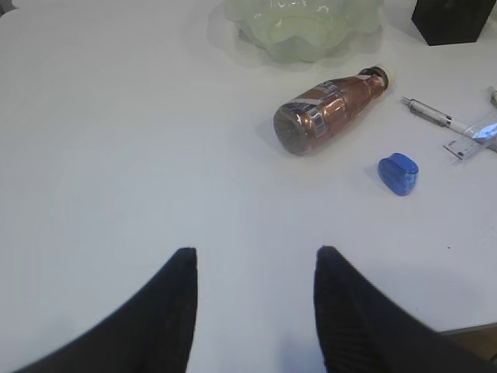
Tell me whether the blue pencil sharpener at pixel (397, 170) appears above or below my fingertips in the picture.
above

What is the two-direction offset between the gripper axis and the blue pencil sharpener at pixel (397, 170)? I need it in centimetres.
right by 14.3 / down by 6.0

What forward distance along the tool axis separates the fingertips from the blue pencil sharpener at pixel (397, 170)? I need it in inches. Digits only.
10.1

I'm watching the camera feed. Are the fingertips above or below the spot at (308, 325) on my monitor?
above

